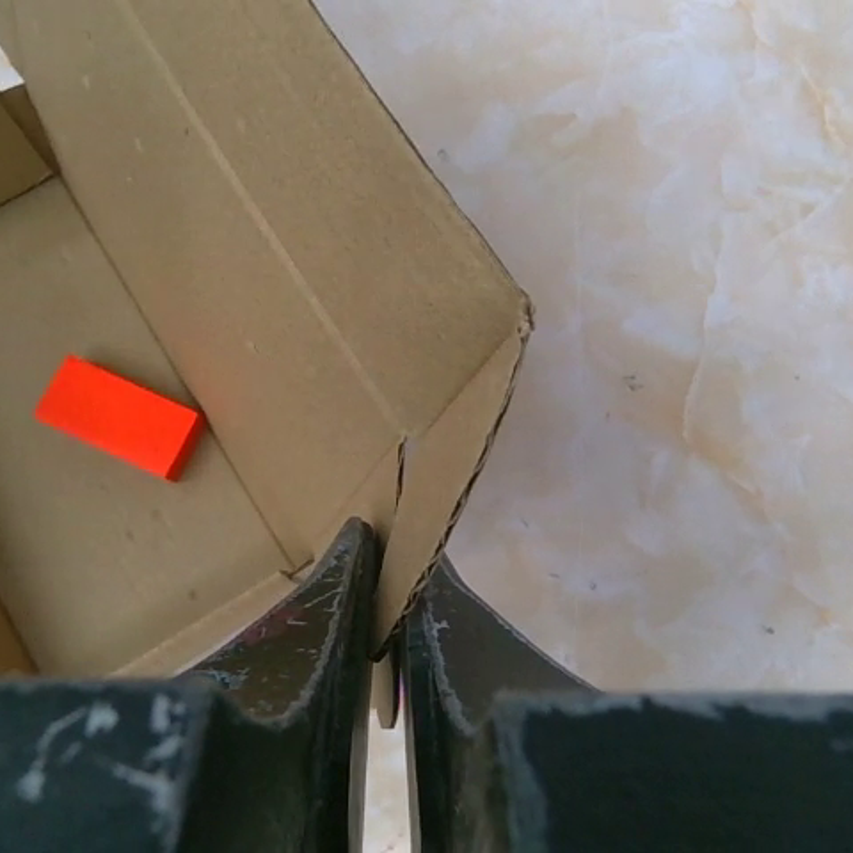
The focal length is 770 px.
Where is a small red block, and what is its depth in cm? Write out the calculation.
Location: (144, 427)
Endpoints: (52, 384), (191, 451)
Span in the image = √((191 - 52)² + (451 - 384)²) = 154 px
Physical span ≈ 5.5 cm
Depth = focal length · physical span / span in the image = 770 · 5.5 / 154 = 27.5 cm
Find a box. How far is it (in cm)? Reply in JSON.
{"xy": [349, 336], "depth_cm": 14.0}
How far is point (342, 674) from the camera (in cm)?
8.2
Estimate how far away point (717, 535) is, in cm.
24.0
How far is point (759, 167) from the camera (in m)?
0.246
